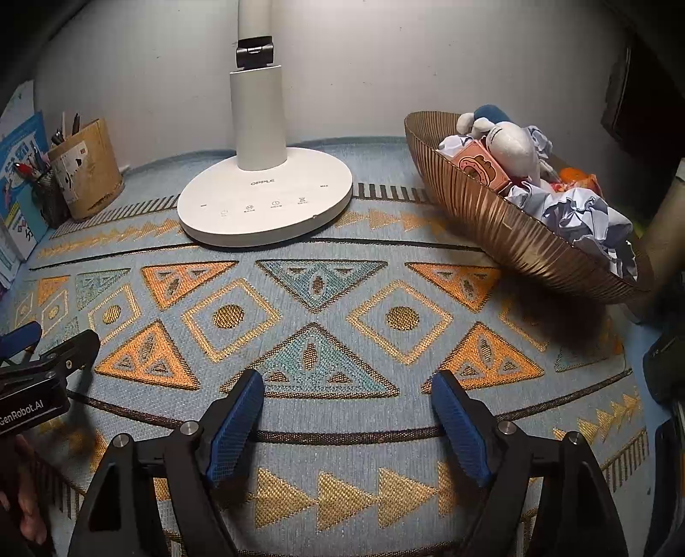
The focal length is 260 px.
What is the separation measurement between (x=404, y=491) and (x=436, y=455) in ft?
0.076

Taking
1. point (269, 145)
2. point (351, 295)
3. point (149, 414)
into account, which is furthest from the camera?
point (269, 145)

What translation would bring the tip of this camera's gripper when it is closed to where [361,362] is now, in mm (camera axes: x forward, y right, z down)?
(3, 7, -6)

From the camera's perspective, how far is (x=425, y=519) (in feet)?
0.279

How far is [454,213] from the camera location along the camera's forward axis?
0.502 ft

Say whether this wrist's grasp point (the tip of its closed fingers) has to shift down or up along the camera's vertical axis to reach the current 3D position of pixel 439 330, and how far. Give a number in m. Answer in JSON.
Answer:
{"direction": "up", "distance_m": 0.021}

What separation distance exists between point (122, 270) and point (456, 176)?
250 mm

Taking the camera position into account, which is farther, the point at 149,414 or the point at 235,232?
the point at 235,232

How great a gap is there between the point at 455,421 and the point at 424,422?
31mm

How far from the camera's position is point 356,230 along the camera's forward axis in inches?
7.62

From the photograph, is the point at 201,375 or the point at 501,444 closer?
the point at 501,444

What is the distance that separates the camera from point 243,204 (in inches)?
7.14

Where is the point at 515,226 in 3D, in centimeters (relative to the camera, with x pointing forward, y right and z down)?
(11.1, 8.6, -3.9)

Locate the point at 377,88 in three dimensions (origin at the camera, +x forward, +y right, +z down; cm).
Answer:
(21.9, 3.5, -23.6)

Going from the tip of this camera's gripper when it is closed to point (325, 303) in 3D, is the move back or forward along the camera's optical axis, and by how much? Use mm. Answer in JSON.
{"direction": "forward", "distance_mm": 23}

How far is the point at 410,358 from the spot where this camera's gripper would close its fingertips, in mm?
34

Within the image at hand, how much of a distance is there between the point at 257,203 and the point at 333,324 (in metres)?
0.112

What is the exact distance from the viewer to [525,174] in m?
0.143

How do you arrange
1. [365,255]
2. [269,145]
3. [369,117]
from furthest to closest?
[369,117]
[269,145]
[365,255]

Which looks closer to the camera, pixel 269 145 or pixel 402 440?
pixel 402 440

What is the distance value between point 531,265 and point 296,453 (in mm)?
157

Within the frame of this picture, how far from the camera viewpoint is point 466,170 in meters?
0.163

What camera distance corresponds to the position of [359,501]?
0.091 metres

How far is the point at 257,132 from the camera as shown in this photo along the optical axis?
188 mm

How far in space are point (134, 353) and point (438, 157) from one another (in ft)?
0.702

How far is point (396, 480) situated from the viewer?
3.83 inches

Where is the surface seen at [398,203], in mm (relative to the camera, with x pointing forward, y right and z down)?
(221, 47, -89)
